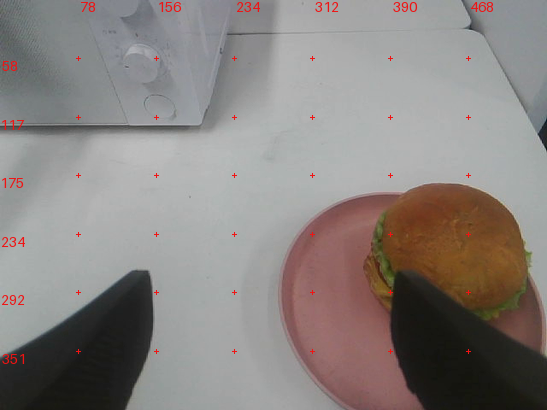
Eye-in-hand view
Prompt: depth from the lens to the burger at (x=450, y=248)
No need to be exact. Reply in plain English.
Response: Roughly 29 centimeters from the viewpoint.

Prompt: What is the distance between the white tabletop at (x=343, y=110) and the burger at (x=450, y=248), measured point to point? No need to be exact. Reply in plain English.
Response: Estimated: 31 centimeters.

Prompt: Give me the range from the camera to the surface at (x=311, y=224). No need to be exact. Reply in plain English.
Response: Maybe 40 centimeters.

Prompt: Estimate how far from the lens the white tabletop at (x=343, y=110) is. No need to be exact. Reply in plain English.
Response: Its depth is about 56 centimeters.

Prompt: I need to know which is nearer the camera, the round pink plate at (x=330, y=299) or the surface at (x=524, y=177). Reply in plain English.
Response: Should be the round pink plate at (x=330, y=299).

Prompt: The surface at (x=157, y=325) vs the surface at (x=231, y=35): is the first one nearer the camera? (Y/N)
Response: Y

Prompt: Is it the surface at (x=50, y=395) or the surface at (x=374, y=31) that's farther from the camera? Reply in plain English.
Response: the surface at (x=374, y=31)

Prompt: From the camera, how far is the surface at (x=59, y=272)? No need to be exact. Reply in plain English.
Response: Looks like 41 centimeters.

